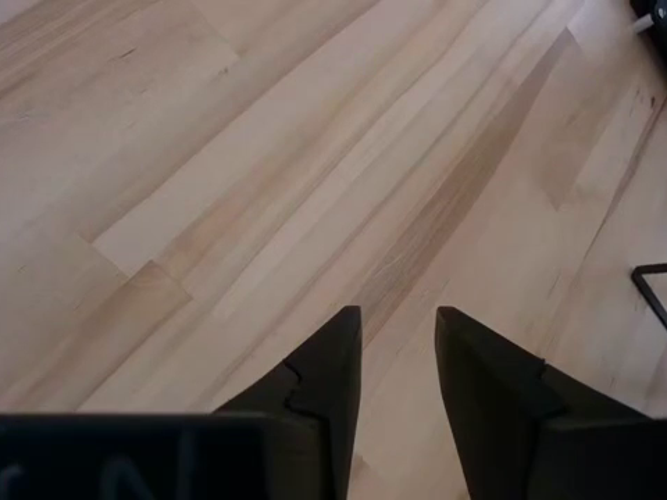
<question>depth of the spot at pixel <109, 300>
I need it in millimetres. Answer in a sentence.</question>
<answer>From the viewpoint of this photo, the spot at pixel <109, 300> is 211 millimetres away.</answer>
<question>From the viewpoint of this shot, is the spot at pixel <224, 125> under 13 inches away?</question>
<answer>yes</answer>
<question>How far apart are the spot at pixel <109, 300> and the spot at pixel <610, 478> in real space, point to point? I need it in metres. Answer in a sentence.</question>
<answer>The segment joining the spot at pixel <109, 300> and the spot at pixel <610, 478> has a length of 0.212 metres.</answer>
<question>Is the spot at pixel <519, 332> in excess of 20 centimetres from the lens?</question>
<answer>yes</answer>
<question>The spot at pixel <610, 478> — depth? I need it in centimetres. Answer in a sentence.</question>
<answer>Measured from the camera, the spot at pixel <610, 478> is 4.3 centimetres away.</answer>
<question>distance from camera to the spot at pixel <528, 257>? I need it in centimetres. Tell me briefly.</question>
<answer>The depth of the spot at pixel <528, 257> is 33.7 centimetres.</answer>
